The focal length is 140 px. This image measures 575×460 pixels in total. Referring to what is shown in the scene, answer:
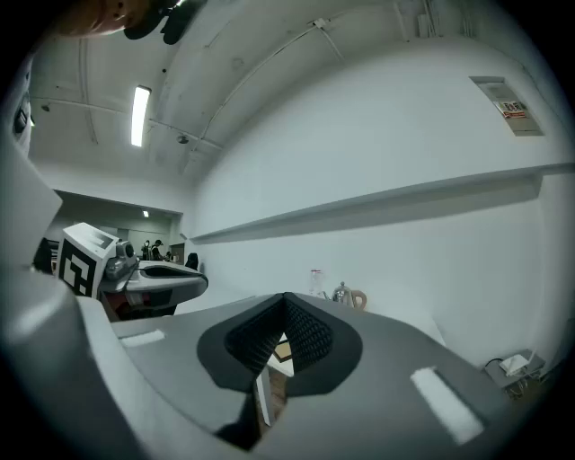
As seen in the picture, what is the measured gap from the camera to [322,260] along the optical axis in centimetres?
95.6

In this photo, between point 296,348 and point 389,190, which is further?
point 389,190

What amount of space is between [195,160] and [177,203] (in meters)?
1.190

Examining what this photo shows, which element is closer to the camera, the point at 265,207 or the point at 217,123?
the point at 265,207

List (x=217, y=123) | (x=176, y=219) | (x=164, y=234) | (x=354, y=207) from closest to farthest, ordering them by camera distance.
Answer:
(x=354, y=207) < (x=217, y=123) < (x=176, y=219) < (x=164, y=234)

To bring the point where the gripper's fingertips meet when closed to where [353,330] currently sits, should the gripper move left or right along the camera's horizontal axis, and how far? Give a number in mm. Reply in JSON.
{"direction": "right", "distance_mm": 40}

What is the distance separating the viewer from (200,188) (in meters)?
2.656

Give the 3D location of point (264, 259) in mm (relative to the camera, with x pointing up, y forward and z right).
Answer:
(-310, 1327, -236)

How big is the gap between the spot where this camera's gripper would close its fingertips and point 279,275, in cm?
113.6

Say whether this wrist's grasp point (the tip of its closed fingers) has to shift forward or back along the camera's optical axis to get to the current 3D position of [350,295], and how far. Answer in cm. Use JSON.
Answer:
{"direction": "forward", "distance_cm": 56.9}

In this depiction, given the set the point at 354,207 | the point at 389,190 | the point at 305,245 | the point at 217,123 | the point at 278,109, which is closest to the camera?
the point at 389,190

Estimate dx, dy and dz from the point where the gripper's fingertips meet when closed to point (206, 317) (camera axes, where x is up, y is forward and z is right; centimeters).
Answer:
(0.1, -4.3, -4.1)

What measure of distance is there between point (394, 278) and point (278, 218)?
3.179 ft

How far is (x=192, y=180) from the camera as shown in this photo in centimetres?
308.0

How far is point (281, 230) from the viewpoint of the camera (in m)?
1.237

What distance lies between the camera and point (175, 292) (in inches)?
5.03

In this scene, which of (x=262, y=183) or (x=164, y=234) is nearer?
(x=262, y=183)

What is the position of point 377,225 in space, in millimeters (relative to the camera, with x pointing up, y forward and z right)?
(20, 751, 556)

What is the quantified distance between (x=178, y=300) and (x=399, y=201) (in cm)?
101.1

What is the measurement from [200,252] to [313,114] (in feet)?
9.866

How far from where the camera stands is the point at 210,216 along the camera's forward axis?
1995mm

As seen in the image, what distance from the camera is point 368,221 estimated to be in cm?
78.7

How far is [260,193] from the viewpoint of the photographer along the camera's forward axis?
4.050 ft

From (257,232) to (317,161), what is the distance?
36.84 inches

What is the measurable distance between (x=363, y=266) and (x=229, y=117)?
249.3 cm

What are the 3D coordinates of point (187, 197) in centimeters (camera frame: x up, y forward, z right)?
(80.5, 299.4, -260.8)

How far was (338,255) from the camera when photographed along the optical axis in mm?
888
